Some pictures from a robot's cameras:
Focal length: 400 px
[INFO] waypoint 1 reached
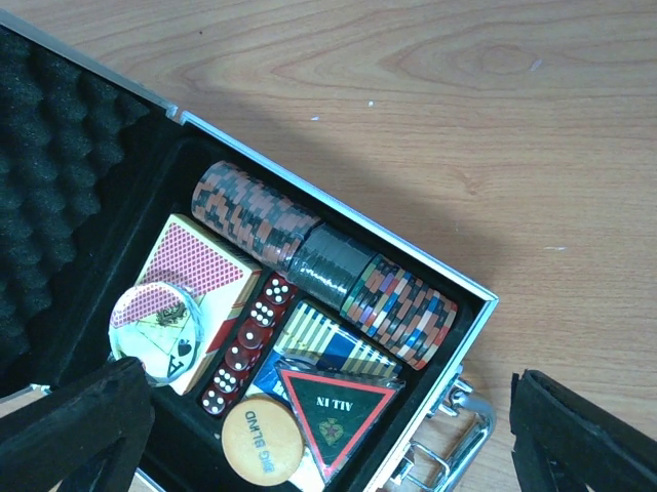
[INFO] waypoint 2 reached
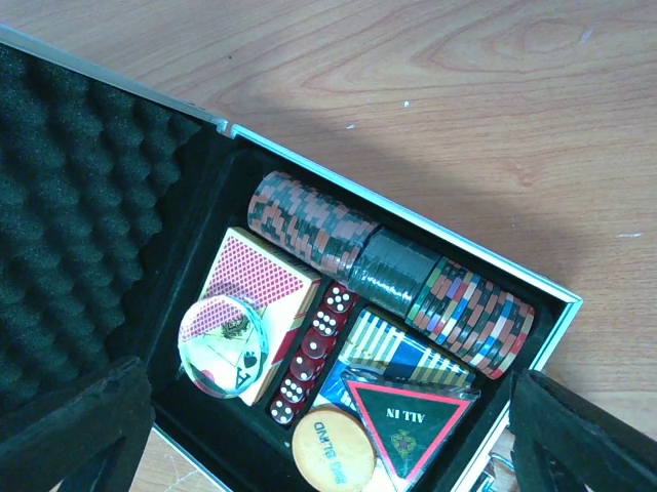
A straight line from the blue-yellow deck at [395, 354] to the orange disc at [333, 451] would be 6.5 cm long.
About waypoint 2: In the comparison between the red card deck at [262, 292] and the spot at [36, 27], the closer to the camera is the red card deck at [262, 292].
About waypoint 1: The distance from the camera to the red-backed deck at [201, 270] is 23.5 cm.
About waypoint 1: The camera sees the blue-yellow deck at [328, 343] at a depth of 21.4 cm.
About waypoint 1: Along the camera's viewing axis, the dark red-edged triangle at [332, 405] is 20.5 cm out.
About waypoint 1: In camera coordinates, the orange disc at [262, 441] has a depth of 21.9 cm.
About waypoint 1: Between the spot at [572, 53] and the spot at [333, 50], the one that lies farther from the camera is the spot at [333, 50].
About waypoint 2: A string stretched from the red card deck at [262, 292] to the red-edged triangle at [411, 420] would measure 10.6 cm.
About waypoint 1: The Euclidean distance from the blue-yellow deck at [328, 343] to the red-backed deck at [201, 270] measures 8.6 cm.
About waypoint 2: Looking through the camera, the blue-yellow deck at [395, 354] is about 20.8 cm away.
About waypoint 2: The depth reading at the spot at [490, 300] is 18.2 cm.
